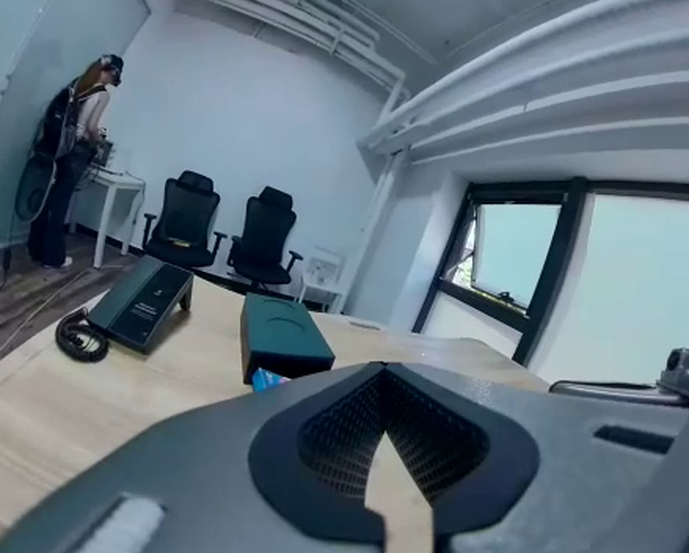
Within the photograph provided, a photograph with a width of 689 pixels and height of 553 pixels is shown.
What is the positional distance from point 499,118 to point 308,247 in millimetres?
2158

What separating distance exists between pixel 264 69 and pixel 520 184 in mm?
2704

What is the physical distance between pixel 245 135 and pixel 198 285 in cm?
212.1

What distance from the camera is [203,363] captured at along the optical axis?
1.280 ft

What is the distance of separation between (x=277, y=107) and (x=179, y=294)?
2476 mm

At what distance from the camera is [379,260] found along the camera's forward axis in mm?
2355

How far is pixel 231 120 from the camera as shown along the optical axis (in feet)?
6.674

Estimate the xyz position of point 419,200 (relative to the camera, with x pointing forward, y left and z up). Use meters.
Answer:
(1.935, -0.653, 0.670)

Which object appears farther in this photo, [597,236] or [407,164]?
[407,164]

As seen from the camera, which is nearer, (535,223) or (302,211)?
(535,223)

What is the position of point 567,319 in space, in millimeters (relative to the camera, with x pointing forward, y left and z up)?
(923, -1155, -268)

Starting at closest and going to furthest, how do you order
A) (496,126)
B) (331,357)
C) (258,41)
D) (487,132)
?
1. (331,357)
2. (496,126)
3. (487,132)
4. (258,41)

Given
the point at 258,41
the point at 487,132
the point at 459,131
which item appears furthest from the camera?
the point at 258,41

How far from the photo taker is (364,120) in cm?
239.3

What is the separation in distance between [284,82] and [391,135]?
4.320ft

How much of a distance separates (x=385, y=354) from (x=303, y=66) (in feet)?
9.573

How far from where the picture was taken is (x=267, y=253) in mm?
2389

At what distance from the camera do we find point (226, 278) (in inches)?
96.87

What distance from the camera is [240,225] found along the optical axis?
2.368 meters

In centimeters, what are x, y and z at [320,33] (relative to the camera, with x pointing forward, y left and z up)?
(169.8, 35.3, 239.6)

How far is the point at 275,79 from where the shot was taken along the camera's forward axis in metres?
2.019

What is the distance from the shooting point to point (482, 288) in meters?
1.747

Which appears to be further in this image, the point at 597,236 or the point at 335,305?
the point at 335,305
